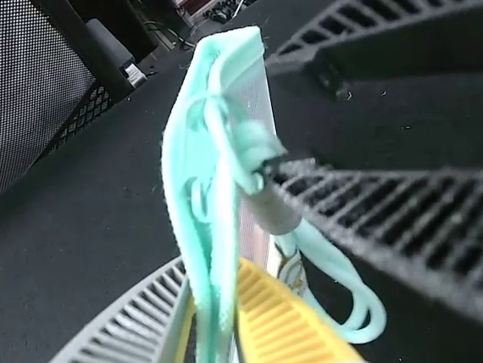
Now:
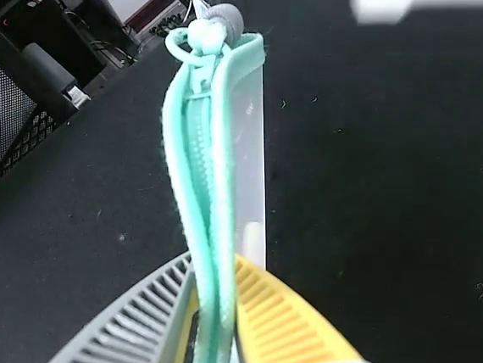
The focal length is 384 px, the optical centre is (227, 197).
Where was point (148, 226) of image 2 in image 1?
hidden
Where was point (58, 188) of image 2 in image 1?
[114, 162]
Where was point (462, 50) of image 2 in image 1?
out of view
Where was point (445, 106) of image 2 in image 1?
out of view
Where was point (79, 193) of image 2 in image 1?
[135, 168]
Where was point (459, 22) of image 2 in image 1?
out of view
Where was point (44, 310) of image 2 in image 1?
[95, 277]
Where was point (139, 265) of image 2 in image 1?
hidden
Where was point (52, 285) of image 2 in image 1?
[103, 254]
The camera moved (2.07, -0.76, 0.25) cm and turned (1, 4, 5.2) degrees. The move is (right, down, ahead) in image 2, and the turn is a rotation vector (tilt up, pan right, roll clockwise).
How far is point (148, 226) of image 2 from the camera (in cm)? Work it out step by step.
In image 1: hidden, so can't triangulate
Depth by eye ≈ 30.7 cm
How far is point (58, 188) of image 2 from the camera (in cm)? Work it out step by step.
In image 1: (114, 162)
Lens distortion: small
With the camera's turn undone = (114, 162) rotated by (-1, -4, -5.2) degrees = (82, 180)
Parallax in x = 82 − 58 = 24 px
Pixels from centre = 82 − 227 = -145 px
Depth = (focal length × move right − pixels from centre × move ahead) / parallax = (384 × 2.07 − (-145) × 0.25) / 24 = (794.88 − (-36.25)) / 24 = 831.13 / 24 = 34.6 cm
